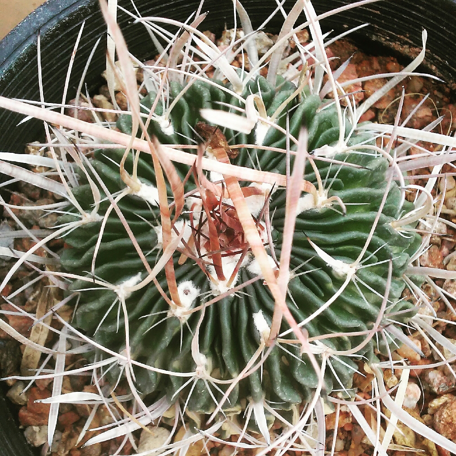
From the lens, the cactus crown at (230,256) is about six inches away.
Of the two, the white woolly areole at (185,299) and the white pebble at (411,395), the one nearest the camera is the white woolly areole.
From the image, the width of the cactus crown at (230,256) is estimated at three inches.
